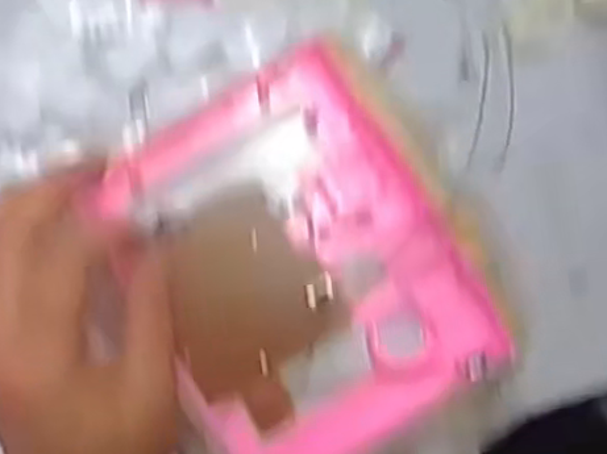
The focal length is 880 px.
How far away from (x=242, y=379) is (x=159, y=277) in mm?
79

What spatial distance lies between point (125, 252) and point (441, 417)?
0.545 feet

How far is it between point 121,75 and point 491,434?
24.0 centimetres

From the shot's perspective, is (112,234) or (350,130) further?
(350,130)

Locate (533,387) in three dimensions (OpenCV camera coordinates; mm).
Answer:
(109, 76, 420)

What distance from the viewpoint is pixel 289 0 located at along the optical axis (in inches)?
17.07

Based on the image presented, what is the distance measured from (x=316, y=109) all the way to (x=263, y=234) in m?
0.06

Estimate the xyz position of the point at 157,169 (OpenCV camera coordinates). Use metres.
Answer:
(-0.065, -0.026, 0.392)

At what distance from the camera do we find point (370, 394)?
15.55 inches

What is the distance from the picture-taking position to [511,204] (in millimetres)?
443

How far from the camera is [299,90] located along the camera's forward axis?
39.8 cm

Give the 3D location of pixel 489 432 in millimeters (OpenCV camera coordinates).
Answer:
(85, 94, 407)

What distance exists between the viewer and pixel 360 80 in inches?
15.76

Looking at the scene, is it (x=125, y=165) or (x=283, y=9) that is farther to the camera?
(x=283, y=9)

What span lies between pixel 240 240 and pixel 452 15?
16.0 centimetres

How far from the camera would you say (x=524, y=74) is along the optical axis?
44.6cm

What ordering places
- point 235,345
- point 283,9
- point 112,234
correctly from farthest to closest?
1. point 283,9
2. point 235,345
3. point 112,234

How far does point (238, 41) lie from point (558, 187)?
172 millimetres

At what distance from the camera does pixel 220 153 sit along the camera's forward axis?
39.5 cm

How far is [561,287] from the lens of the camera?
43.7cm

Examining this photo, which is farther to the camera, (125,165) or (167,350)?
(125,165)

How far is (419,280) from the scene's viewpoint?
39.6 centimetres

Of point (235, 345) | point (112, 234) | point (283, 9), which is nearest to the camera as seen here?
point (112, 234)
